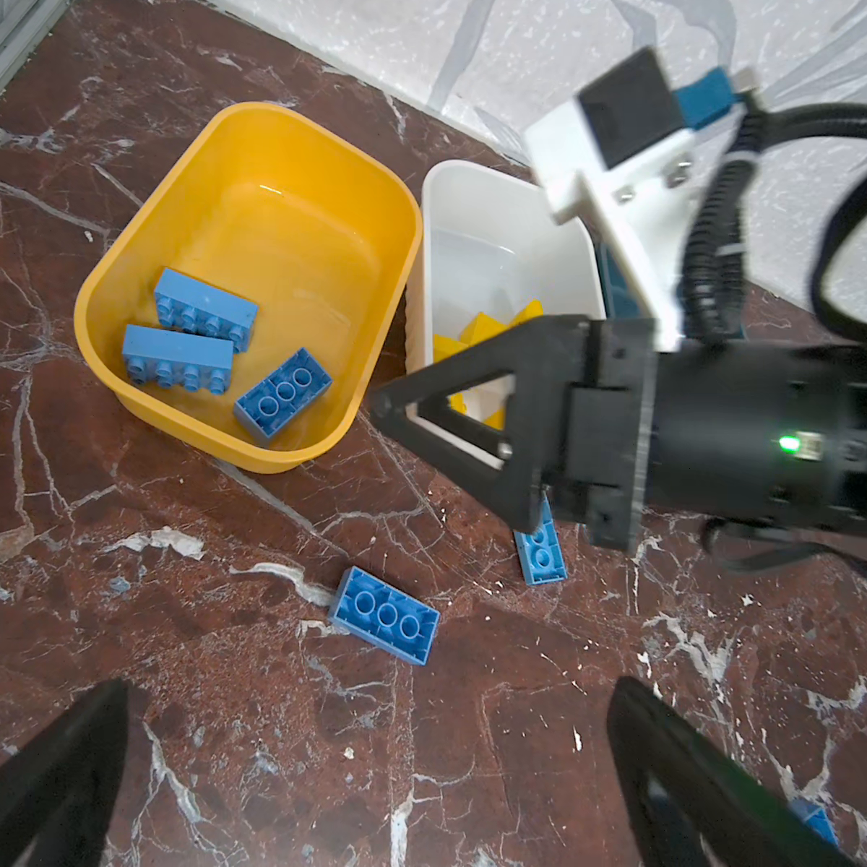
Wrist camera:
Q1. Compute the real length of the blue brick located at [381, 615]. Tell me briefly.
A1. 6.6 cm or so.

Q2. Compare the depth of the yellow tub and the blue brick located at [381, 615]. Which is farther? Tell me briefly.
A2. The yellow tub is further.

